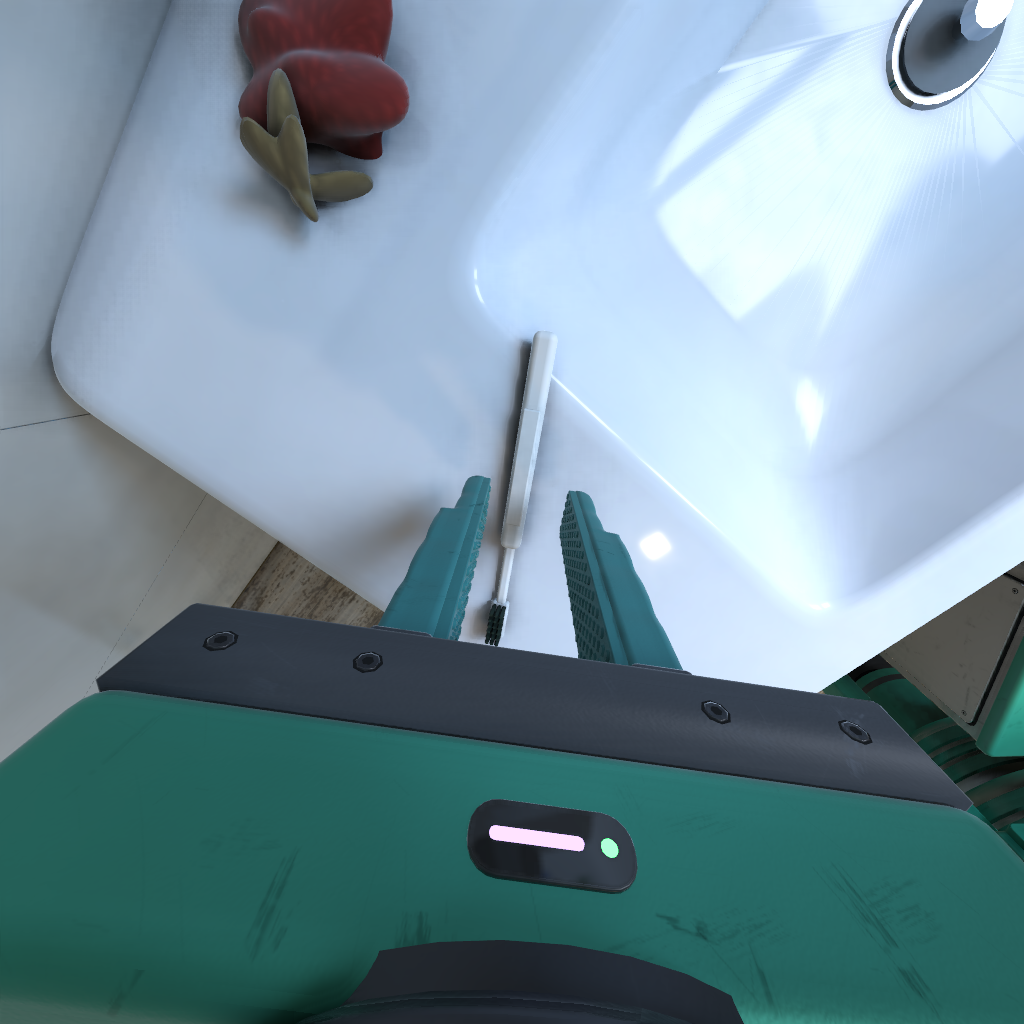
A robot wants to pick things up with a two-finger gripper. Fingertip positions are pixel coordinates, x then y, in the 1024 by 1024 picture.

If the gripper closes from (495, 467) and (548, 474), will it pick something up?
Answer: Yes

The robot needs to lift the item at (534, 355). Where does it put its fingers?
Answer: [[487, 499], [546, 508]]

